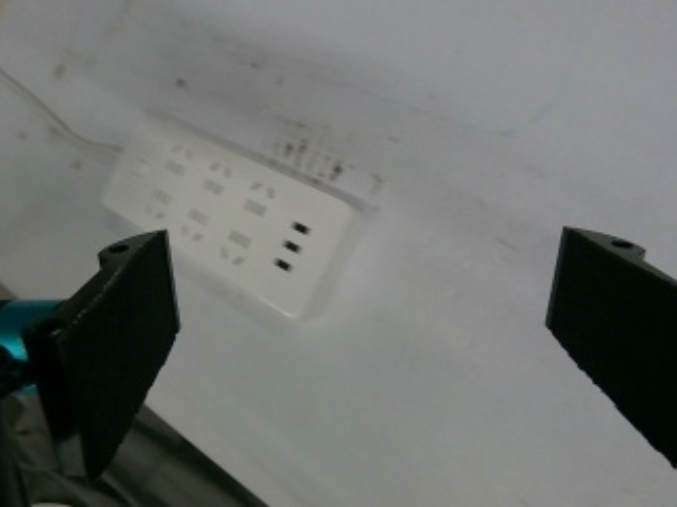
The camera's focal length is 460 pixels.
I need the actual distance from the spot at pixel [483, 290] to the spot at pixel [92, 461], not the on-screen one.
Answer: 264 millimetres
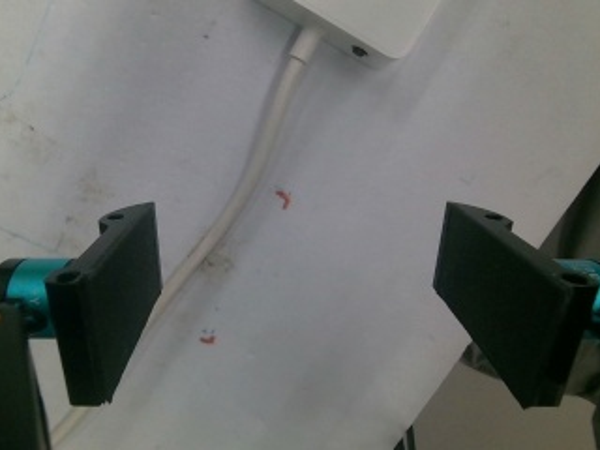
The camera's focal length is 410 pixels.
I need the actual distance from the spot at pixel [396, 405] to the spot at pixel [480, 113], not the on-screen one.
Answer: 180 millimetres
